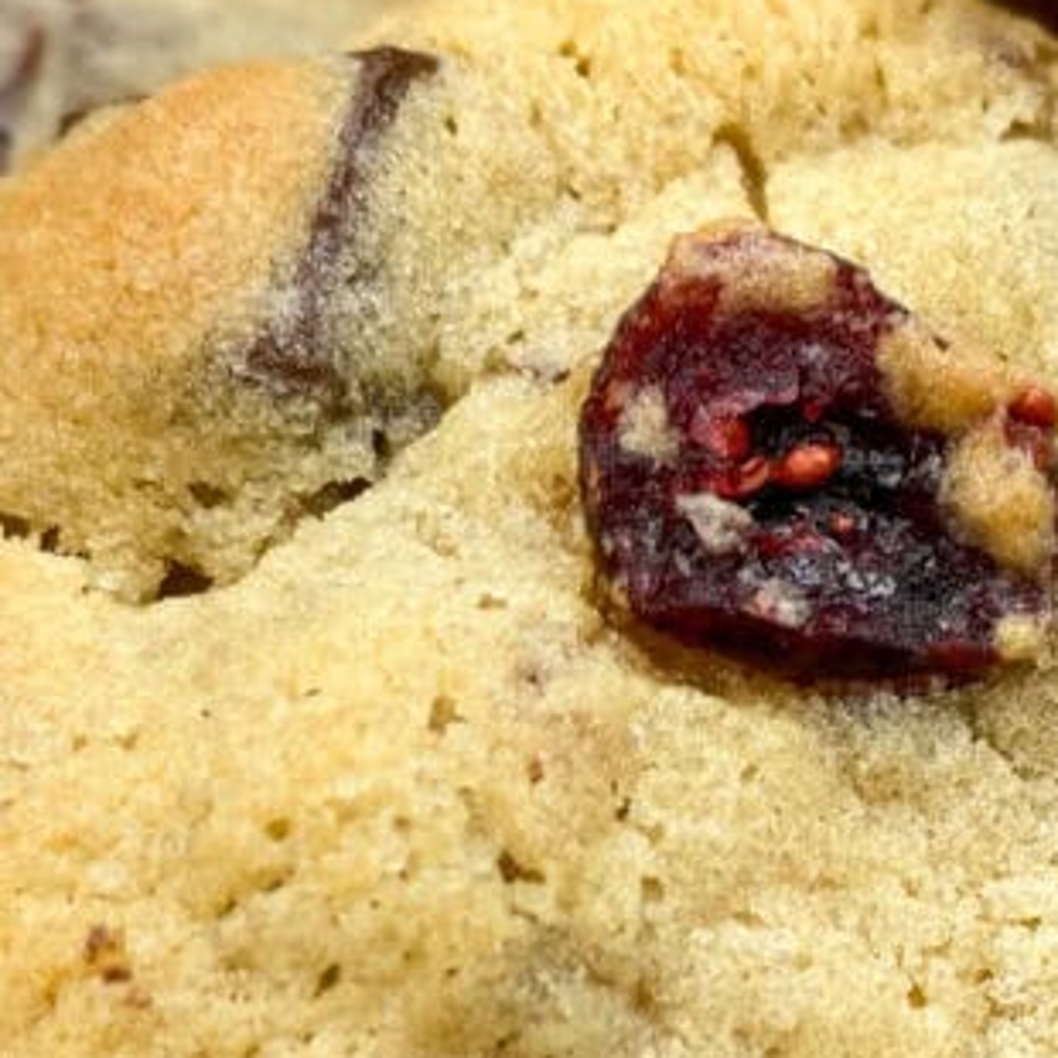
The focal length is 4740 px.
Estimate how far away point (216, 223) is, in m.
0.151
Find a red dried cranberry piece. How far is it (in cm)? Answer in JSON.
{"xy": [817, 472], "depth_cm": 14.5}
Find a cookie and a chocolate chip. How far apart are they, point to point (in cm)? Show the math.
Cookie: at (848, 970), depth ≈ 14.5 cm
Chocolate chip: at (336, 244), depth ≈ 15.1 cm
Offset in the image plane ≈ 2.8 cm
Depth offset = 15.1 - 14.5 = 0.6 cm
Total distance = √(offset in the image plane² + depth offset²) = √(2.8² + 0.6²) = 2.9 cm
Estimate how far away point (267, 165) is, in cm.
15.2
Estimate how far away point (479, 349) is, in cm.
15.2
